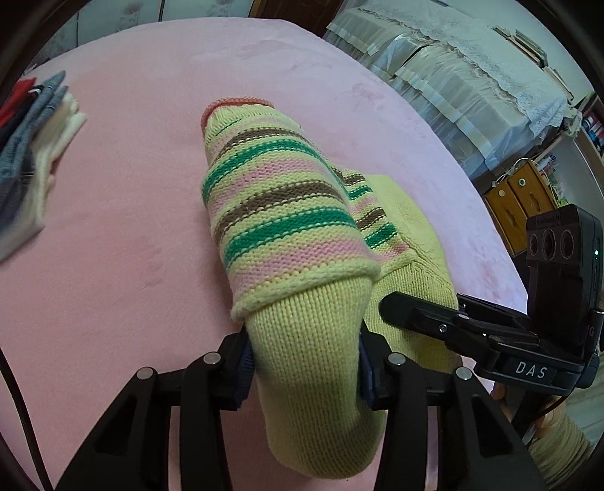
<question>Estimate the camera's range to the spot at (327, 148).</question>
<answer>roughly 34.1 centimetres</answer>
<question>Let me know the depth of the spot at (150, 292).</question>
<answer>roughly 18.4 centimetres</answer>
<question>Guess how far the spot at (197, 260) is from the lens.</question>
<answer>roughly 21.1 centimetres</answer>
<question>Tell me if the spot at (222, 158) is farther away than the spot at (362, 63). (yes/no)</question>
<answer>no</answer>
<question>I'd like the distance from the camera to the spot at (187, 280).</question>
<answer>roughly 20.1 centimetres</answer>
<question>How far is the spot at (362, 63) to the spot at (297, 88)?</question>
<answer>roughly 107.2 centimetres</answer>
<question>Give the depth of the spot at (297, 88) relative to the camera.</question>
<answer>roughly 41.0 centimetres</answer>
